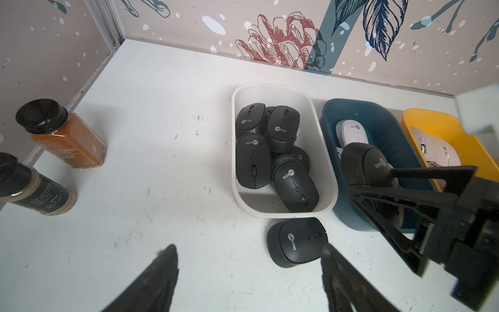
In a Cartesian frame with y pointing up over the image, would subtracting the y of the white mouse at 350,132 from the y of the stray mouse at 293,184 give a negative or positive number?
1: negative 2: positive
1
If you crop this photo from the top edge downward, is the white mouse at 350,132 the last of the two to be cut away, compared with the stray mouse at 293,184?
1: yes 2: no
2
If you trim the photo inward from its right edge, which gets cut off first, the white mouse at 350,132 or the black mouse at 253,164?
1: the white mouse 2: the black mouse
1
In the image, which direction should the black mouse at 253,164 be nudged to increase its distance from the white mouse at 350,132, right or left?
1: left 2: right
1
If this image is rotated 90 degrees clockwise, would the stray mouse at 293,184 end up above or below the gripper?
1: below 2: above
1
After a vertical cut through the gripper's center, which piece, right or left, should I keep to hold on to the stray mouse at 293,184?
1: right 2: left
1
